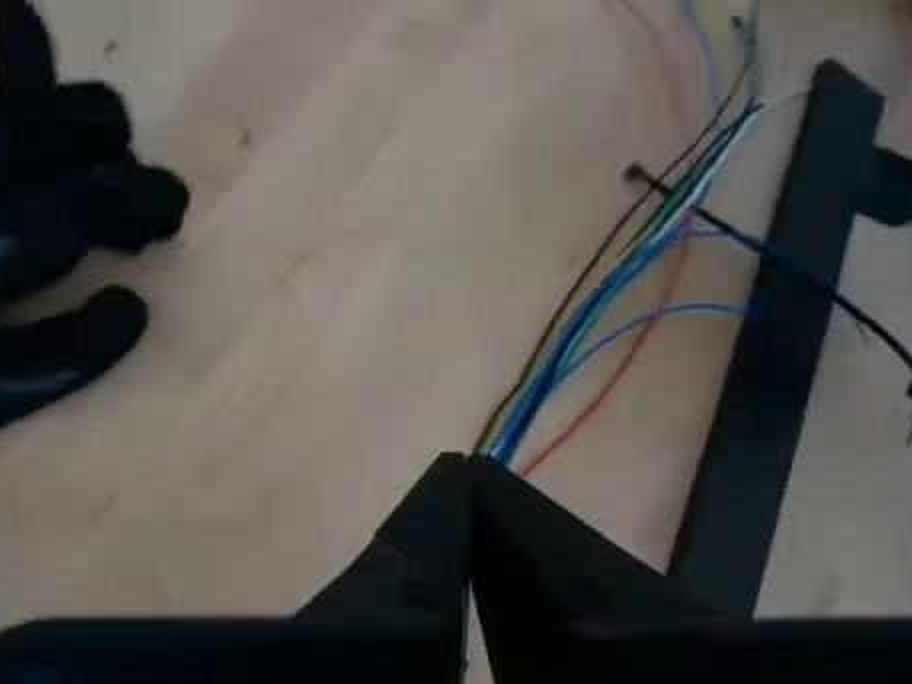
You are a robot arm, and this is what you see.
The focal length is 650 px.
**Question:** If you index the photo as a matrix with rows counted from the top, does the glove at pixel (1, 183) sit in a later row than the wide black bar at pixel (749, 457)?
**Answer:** No

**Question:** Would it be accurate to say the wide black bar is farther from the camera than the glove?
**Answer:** Yes

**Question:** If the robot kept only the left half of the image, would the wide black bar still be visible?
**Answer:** No

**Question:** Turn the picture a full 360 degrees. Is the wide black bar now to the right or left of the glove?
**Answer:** Right

